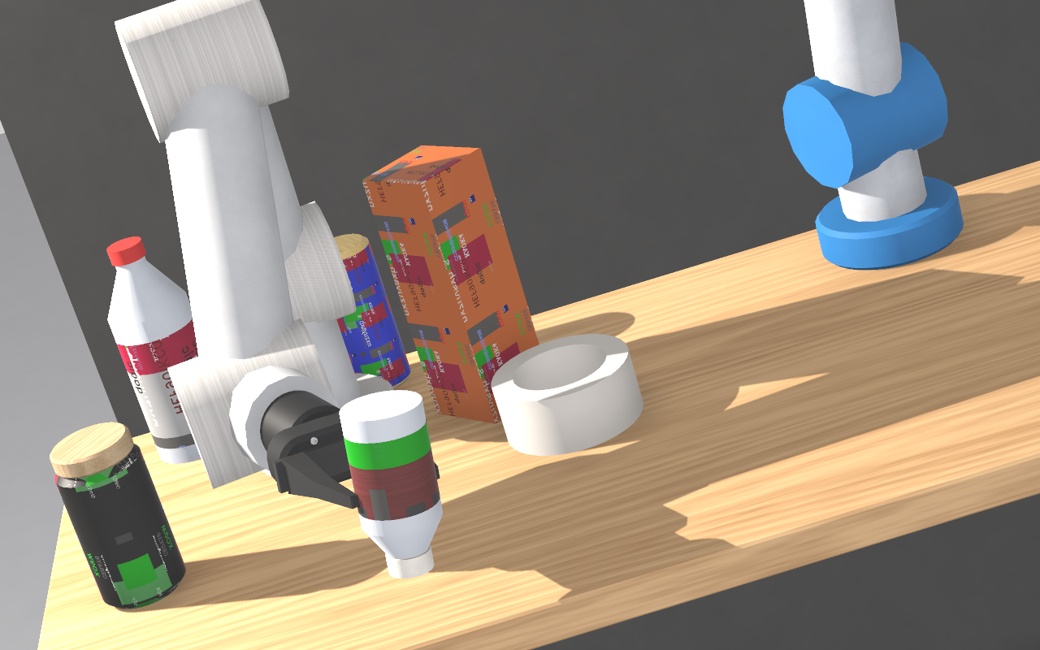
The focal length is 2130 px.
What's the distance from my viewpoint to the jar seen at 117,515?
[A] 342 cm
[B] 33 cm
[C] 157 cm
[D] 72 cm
[C] 157 cm
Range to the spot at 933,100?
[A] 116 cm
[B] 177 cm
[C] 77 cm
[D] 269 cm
[B] 177 cm
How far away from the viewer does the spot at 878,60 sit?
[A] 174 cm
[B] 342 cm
[A] 174 cm
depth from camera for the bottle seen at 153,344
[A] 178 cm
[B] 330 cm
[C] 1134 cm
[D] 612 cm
[A] 178 cm
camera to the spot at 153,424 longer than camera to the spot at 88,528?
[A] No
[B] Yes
[B] Yes
